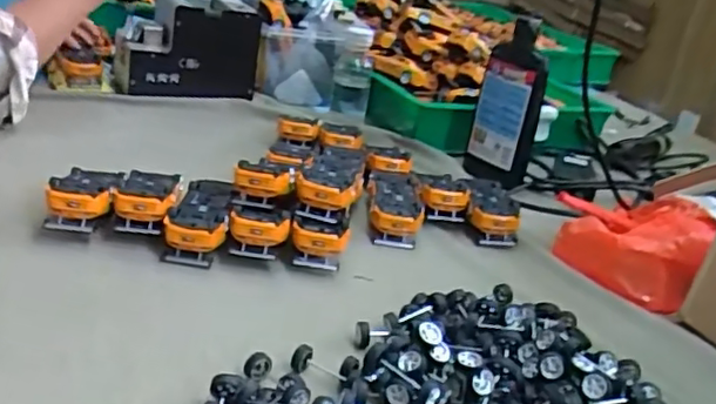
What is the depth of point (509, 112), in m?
0.882
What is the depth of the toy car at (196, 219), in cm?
67.7
